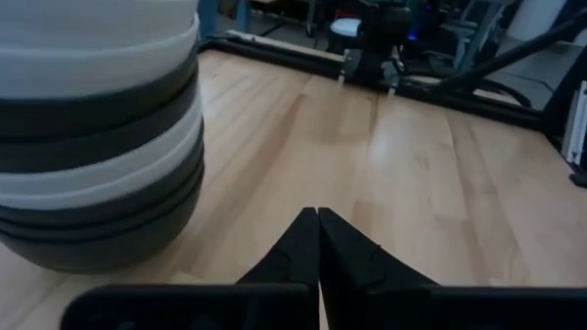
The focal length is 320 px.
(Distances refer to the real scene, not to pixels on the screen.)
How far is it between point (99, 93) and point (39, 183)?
0.185 feet

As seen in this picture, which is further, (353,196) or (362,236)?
(353,196)

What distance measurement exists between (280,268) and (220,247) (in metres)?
0.24

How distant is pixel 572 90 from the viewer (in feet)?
1.99

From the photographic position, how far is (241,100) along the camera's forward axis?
0.54 metres

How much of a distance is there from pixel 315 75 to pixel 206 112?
0.30m

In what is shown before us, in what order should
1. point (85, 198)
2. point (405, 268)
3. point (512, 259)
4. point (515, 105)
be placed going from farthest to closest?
point (515, 105)
point (512, 259)
point (85, 198)
point (405, 268)

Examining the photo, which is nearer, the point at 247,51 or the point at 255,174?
the point at 255,174

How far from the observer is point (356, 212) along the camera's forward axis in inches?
14.08

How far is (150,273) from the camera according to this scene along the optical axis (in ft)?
0.83

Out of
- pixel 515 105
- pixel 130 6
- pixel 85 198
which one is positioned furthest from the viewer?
pixel 515 105

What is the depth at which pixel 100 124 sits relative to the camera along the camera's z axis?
14.4 centimetres

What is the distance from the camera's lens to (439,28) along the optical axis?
10.528ft

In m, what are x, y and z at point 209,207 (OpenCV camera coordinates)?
(-0.086, 0.044, 0.326)

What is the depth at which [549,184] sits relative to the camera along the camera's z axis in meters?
0.48

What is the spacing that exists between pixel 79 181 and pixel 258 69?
564mm

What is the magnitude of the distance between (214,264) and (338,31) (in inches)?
101.27

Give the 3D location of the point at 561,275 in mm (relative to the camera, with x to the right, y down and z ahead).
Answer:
(283, 117, 329)

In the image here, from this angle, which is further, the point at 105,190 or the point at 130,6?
the point at 105,190

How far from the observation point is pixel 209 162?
1.270 feet

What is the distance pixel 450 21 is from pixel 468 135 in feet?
11.03

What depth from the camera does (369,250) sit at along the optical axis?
73 millimetres

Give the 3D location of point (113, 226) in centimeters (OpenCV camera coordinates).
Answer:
(-10.6, 3.7, 18.6)
